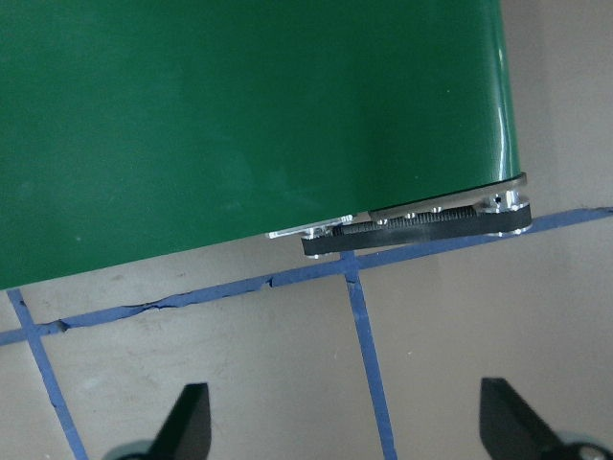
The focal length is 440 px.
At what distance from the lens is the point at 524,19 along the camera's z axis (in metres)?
0.27

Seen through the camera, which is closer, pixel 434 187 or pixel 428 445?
pixel 434 187

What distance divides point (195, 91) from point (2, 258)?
138mm

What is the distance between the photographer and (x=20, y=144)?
0.22m

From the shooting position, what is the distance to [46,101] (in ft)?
0.72

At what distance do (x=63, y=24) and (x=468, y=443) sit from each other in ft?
1.24

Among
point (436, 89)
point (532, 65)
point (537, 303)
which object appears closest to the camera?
point (436, 89)

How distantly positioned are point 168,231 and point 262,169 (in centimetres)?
5.9

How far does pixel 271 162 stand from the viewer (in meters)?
0.22

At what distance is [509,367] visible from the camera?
32.3cm

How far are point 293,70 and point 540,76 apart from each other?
0.545ft

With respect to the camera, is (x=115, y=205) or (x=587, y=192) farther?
(x=587, y=192)

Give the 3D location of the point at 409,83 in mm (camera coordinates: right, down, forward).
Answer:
(47, -70, 212)

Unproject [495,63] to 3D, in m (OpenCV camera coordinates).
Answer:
(0.087, -0.078, 0.208)

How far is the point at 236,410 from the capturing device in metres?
0.34

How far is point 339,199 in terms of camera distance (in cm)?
22.3

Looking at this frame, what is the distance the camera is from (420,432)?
1.109 feet

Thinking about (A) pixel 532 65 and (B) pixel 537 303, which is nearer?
(A) pixel 532 65

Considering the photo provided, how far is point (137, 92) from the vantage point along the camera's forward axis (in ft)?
0.71

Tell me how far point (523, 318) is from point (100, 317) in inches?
11.98

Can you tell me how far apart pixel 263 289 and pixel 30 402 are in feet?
0.68

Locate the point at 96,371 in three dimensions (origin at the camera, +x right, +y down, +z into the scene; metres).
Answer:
(-0.161, 0.107, 0.333)

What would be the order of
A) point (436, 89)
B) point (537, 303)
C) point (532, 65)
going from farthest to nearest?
point (537, 303), point (532, 65), point (436, 89)
